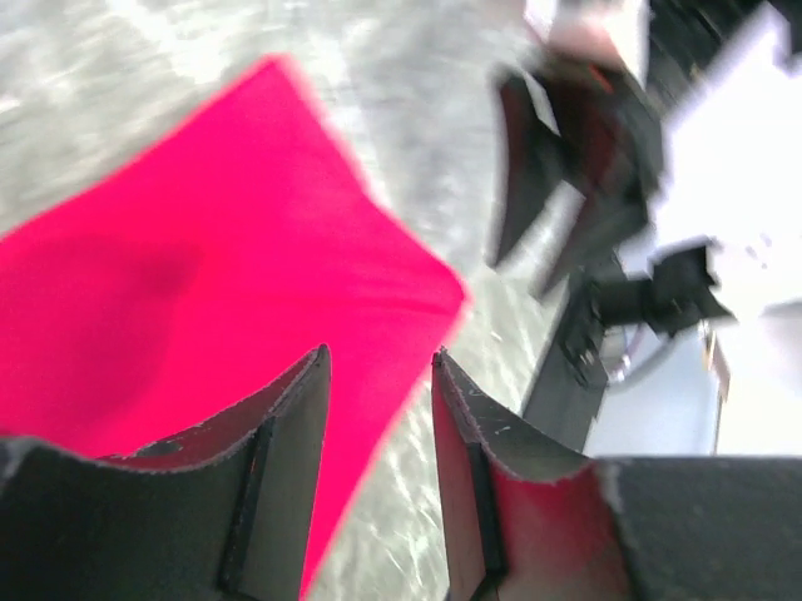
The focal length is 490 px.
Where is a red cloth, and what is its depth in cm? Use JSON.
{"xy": [234, 251], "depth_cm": 26.4}
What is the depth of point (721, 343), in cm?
102.3
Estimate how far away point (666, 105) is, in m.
0.24
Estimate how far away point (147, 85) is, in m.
0.26
